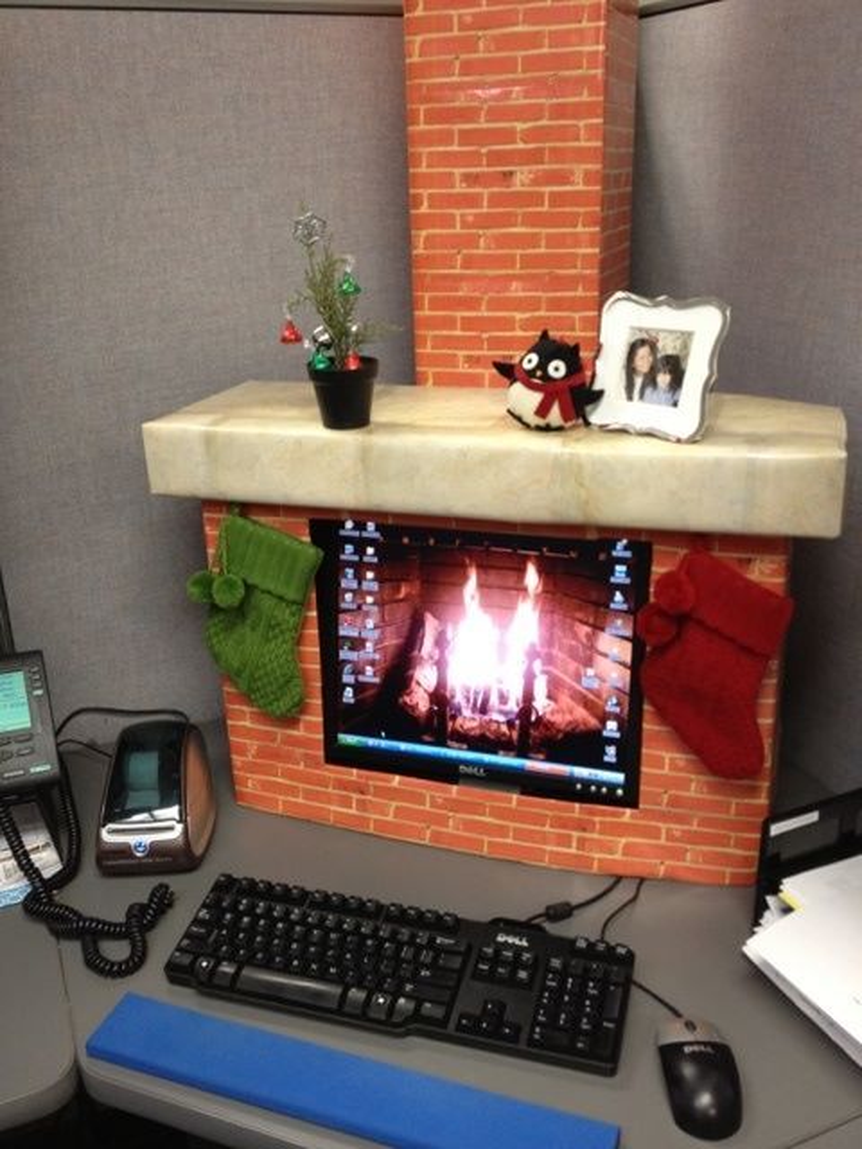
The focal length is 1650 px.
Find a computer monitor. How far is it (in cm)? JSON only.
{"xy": [483, 657], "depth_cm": 179.3}
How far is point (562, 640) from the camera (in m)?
1.760
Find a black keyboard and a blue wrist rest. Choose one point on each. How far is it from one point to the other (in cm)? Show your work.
Black keyboard: pixel (410, 972), depth ≈ 161.2 cm
Blue wrist rest: pixel (331, 1083), depth ≈ 151.9 cm
Gap in the image plane ≈ 10.7 cm
Depth gap = 161.2 − 151.9 = 9.3 cm
Straight-line distance = √(gap in the image plane² + depth gap²) = √(10.7² + 9.3²) = 14.2 cm
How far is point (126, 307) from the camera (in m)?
1.945
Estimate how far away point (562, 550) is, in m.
1.716
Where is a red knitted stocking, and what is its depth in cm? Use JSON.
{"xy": [712, 657], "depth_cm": 165.9}
